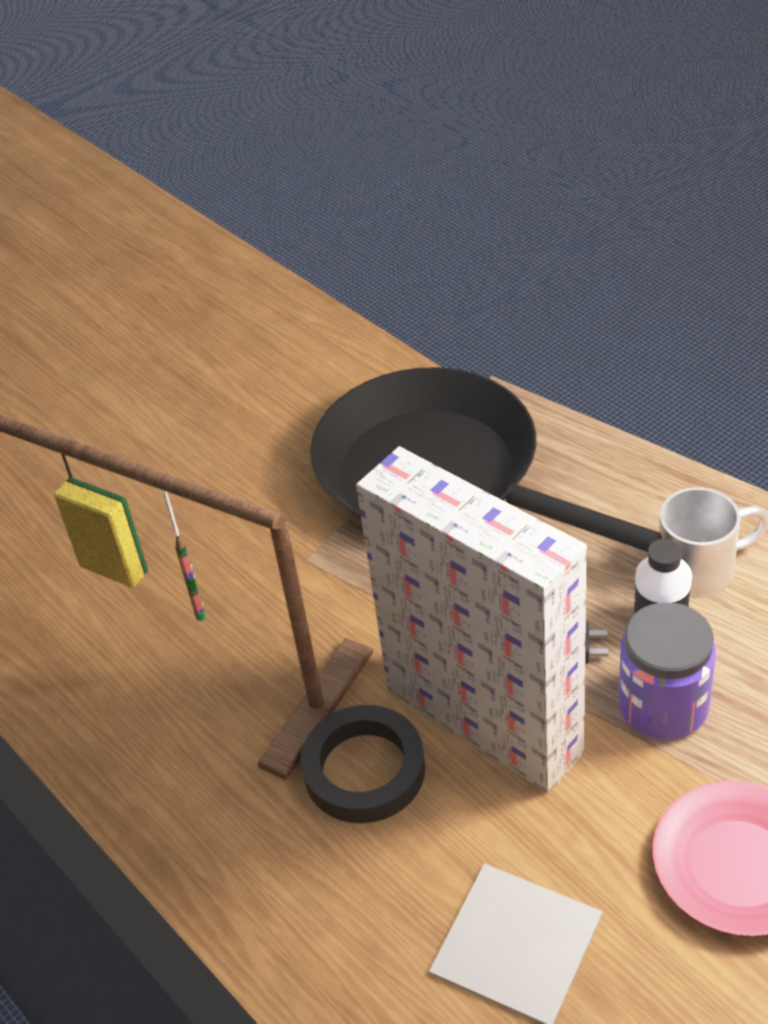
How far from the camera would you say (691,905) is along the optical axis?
1169 mm

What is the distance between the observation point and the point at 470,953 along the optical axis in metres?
1.17

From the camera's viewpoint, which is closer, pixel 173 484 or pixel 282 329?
pixel 173 484

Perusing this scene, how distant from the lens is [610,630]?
4.553ft

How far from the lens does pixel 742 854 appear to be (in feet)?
3.96

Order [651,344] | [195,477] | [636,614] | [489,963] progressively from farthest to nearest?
[651,344], [195,477], [636,614], [489,963]

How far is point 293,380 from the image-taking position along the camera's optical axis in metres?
1.69

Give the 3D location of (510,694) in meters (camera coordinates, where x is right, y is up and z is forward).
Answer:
(0.106, -0.152, 1.205)

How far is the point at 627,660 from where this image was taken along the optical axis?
1255mm

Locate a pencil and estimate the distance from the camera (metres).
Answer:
(190,579), 1.301 metres

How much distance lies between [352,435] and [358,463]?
0.04m

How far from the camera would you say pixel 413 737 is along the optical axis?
1.30 meters

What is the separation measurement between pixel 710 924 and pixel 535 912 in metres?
0.14

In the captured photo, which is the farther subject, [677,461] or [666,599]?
[677,461]

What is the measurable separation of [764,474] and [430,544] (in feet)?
4.59

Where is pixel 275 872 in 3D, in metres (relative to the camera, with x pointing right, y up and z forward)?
(-0.093, -0.310, 1.242)

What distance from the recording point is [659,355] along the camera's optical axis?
2633 mm

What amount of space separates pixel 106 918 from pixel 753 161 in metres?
2.70

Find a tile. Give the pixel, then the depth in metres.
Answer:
[517,944], 1.171 metres
